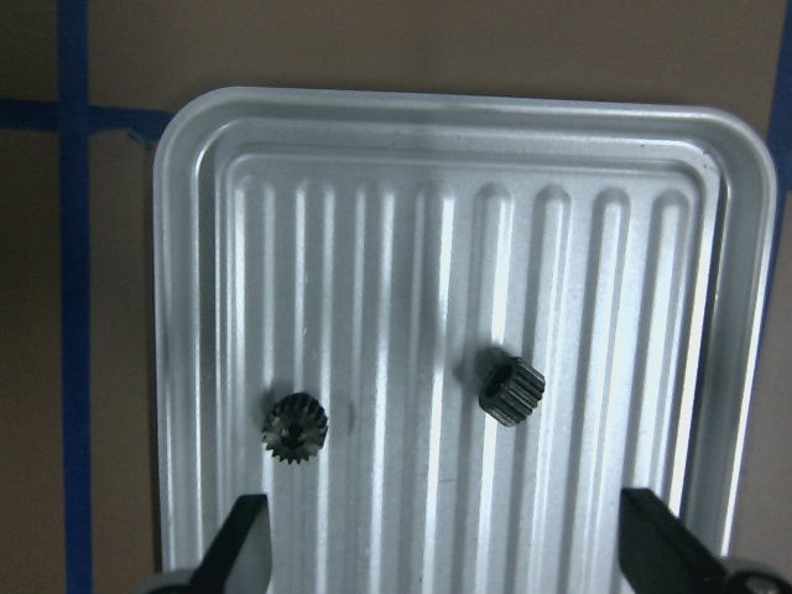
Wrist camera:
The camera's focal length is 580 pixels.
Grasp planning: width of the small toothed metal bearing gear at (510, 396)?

around 1.9 centimetres

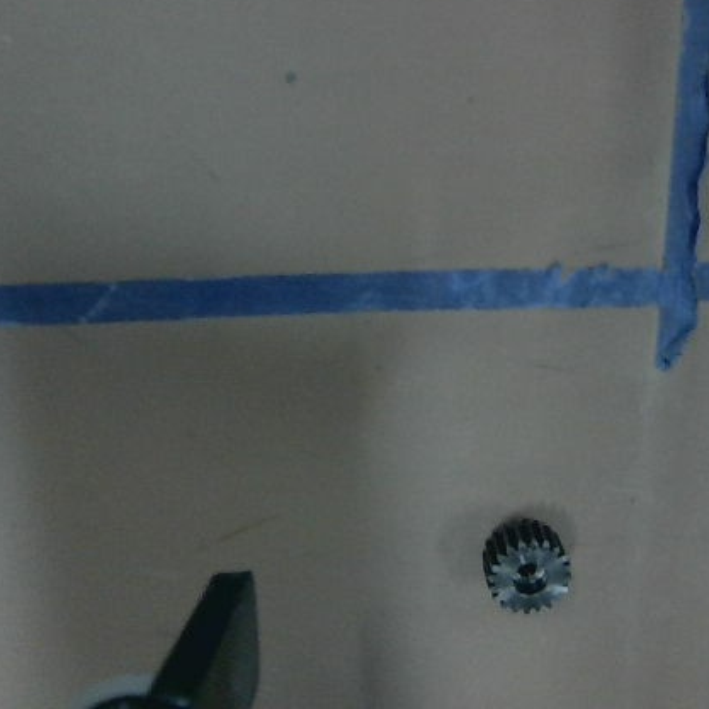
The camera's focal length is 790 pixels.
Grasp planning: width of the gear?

around 2.2 centimetres

